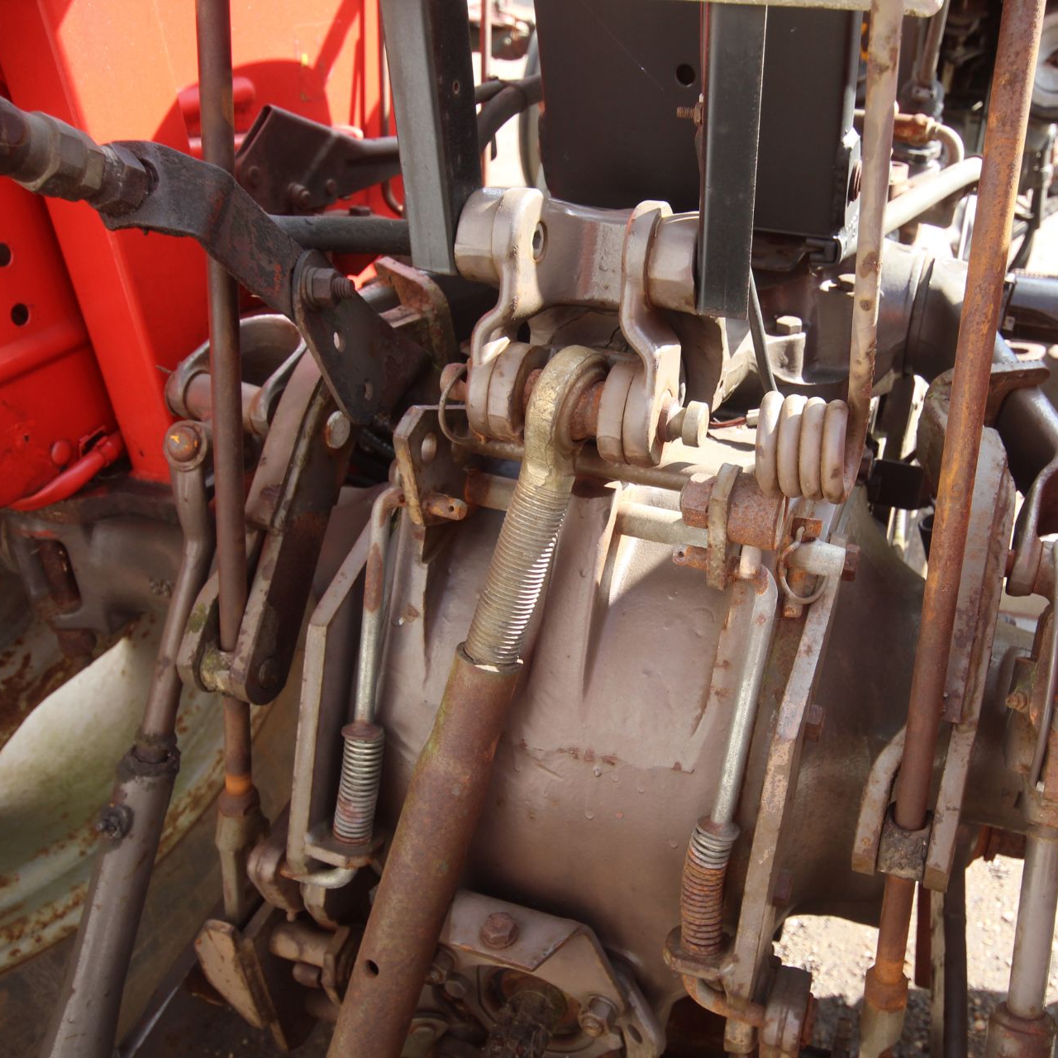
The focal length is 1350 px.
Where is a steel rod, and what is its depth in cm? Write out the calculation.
Pixel: (748, 684)
Opposite edges: (726, 823), (760, 554)
Size in the image = sqrt((760 - 726)**2 + (823 - 554)**2) = 271 px
Physical size ~ 17.0 cm
Depth = focal length * physical size / size in the image = 1350 * 17.0 / 271 = 84.7 cm
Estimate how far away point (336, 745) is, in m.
0.952
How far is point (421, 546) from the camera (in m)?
0.912
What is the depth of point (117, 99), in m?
0.962
